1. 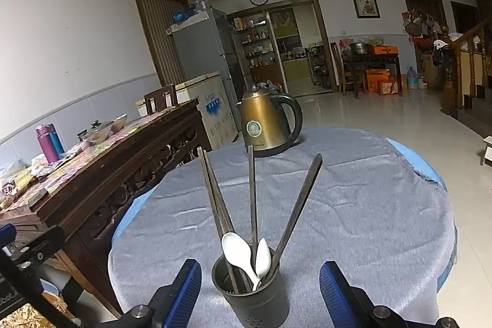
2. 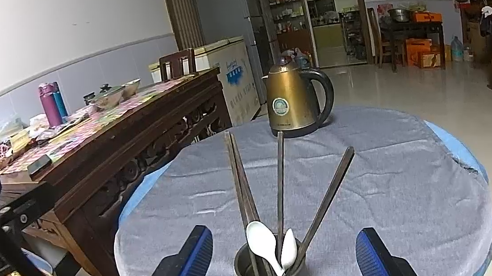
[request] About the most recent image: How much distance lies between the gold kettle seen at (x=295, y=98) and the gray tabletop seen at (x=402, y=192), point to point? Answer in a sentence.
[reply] I get 41.4 centimeters.
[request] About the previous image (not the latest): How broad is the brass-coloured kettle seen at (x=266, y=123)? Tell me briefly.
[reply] Something like 19.7 centimeters.
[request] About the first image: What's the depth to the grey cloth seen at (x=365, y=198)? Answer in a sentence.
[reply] The camera is 47.4 centimeters from the grey cloth seen at (x=365, y=198).
